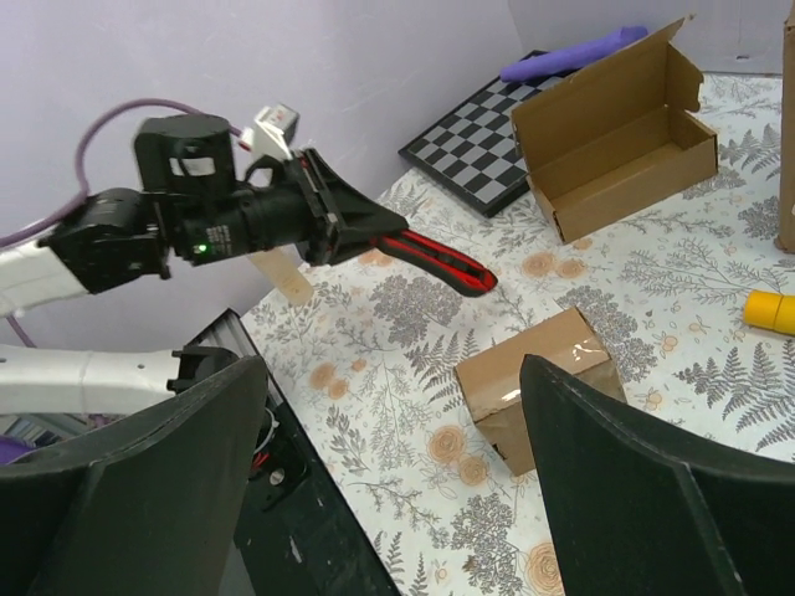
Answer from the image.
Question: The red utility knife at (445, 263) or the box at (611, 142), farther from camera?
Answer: box

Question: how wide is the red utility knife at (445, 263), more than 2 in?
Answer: no

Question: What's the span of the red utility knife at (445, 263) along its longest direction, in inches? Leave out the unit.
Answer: 4.4

